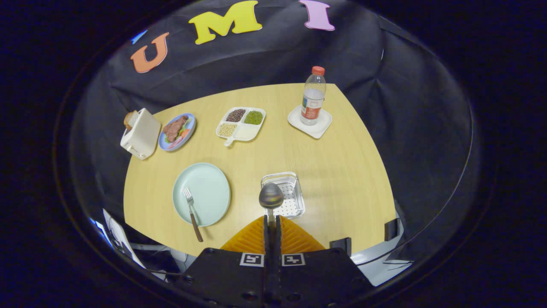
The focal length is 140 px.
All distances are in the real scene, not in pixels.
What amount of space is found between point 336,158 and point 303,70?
61.9 cm

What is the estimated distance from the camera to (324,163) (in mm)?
375

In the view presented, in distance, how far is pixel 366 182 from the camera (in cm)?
33.3

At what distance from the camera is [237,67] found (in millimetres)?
568

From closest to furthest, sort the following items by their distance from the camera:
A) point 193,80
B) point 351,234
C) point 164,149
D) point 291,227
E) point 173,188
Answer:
point 291,227
point 351,234
point 173,188
point 164,149
point 193,80

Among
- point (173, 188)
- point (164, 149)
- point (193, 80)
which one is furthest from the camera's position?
point (193, 80)

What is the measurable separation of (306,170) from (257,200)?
162 mm

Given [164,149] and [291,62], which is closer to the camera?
[164,149]

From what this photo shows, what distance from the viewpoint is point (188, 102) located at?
610 millimetres

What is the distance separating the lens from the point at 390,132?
0.642 m

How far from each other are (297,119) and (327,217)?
36.1cm

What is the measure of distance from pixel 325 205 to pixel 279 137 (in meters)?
0.266

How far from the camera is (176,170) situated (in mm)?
385

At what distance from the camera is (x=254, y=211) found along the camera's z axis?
1.048ft

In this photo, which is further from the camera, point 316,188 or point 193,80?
point 193,80

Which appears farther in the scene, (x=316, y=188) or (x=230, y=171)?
(x=230, y=171)

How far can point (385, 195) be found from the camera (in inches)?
11.93

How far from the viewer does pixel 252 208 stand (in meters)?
0.324

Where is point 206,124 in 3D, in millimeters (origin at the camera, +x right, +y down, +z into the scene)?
(-287, -149, 492)

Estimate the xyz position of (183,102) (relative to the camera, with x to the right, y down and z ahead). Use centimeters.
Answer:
(-61.8, -41.0, 67.8)

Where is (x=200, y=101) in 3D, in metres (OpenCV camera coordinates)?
(-0.411, -0.341, 0.596)

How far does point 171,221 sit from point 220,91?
79.2 centimetres

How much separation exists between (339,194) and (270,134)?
296 mm
